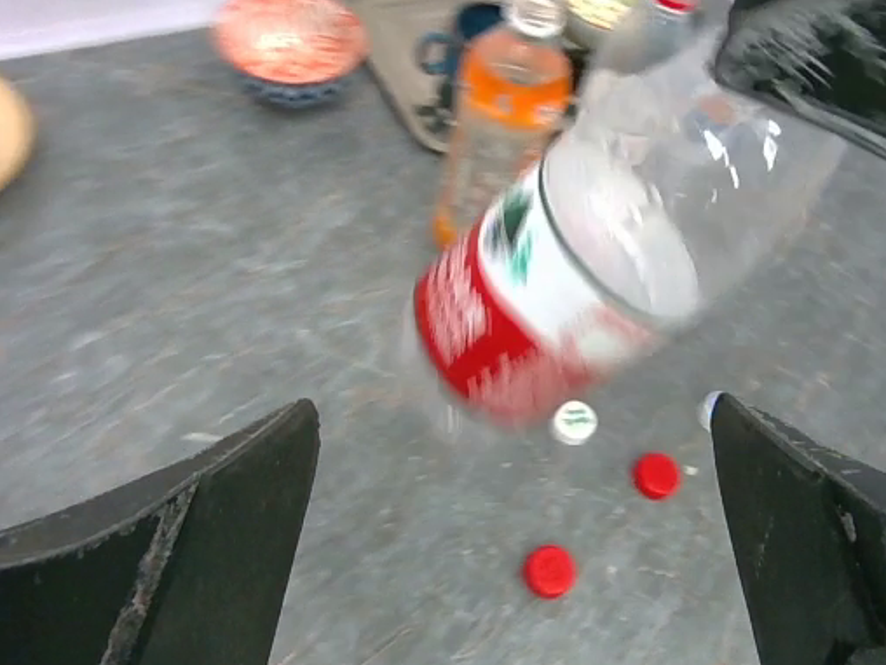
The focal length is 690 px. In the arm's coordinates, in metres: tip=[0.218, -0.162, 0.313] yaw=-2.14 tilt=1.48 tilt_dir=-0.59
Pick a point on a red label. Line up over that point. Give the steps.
Red label: pixel (506, 376)
Spot straight below the gripper: (407, 648)
Error right in the image ≈ 0.006 m
Error up in the image ≈ 0.032 m
Image right, in the arm's axes = (cos(yaw), sin(yaw)) = (cos(-2.14), sin(-2.14)) = (-0.539, -0.842)
Image up, in the arm's axes = (-sin(yaw), cos(yaw)) = (0.842, -0.539)
Move = error right * image right + error up * image up = 0.006 * (-0.539, -0.842) + 0.032 * (0.842, -0.539) = (0.024, -0.022) m
Goal = tip + move = (0.218, -0.162) + (0.024, -0.022) = (0.242, -0.184) m
Distance to move = sqrt(0.024^2 + (-0.022)^2) = 0.033 m
Already lined up (within 0.02 m)? 0.033 >= 0.02, so no
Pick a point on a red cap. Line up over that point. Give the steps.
Red cap: pixel (550, 568)
Spot straight below the gripper: (407, 648)
Error right in the image ≈ 0.084 m
Error up in the image ≈ 0.048 m
Image right, in the arm's axes = (cos(yaw), sin(yaw)) = (cos(-2.14), sin(-2.14)) = (-0.539, -0.842)
Image up, in the arm's axes = (-sin(yaw), cos(yaw)) = (0.842, -0.539)
Move = error right * image right + error up * image up = 0.084 * (-0.539, -0.842) + 0.048 * (0.842, -0.539) = (-0.005, -0.097) m
Goal = tip + move = (0.218, -0.162) + (-0.005, -0.097) = (0.213, -0.259) m
Distance to move = sqrt((-0.005)^2 + (-0.097)^2) = 0.097 m
Already lined up (within 0.02 m)? 0.097 >= 0.02, so no
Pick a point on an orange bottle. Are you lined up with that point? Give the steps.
Orange bottle: pixel (515, 70)
Spot straight below the gripper: (407, 648)
Error right in the image ≈ 0.022 m
Error up in the image ≈ 0.279 m
Image right, in the arm's axes = (cos(yaw), sin(yaw)) = (cos(-2.14), sin(-2.14)) = (-0.539, -0.842)
Image up, in the arm's axes = (-sin(yaw), cos(yaw)) = (0.842, -0.539)
Move = error right * image right + error up * image up = 0.022 * (-0.539, -0.842) + 0.279 * (0.842, -0.539) = (0.223, -0.169) m
Goal = tip + move = (0.218, -0.162) + (0.223, -0.169) = (0.441, -0.331) m
Distance to move = sqrt(0.223^2 + (-0.169)^2) = 0.280 m
Lined up (within 0.02 m)? 0.280 >= 0.02, so no
